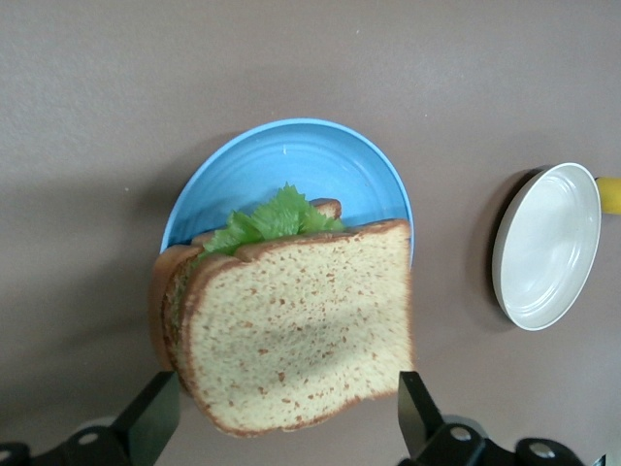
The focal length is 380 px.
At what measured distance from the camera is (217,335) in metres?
0.186

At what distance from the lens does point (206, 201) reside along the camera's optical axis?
235 millimetres

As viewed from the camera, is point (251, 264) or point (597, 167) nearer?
point (251, 264)

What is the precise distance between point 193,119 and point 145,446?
0.602ft

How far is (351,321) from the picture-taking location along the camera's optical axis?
22.5 centimetres

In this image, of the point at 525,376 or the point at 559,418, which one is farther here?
the point at 559,418

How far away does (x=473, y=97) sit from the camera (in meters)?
0.355

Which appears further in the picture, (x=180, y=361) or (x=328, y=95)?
(x=328, y=95)

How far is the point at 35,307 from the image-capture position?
0.212 metres

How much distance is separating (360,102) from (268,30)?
0.286ft

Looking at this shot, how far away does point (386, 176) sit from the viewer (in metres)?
0.299

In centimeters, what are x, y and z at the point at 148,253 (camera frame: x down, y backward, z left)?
(1.1, -23.8, 10.5)

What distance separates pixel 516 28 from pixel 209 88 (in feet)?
1.035

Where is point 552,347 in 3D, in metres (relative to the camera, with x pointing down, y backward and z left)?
(0.157, -0.531, -0.340)

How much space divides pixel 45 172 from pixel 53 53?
0.062 meters

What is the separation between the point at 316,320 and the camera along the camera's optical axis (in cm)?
21.3

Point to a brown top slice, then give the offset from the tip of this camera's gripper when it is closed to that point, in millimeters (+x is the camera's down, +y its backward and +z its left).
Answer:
(302,340), offset (-5, -46, -4)

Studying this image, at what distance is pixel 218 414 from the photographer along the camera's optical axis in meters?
0.190
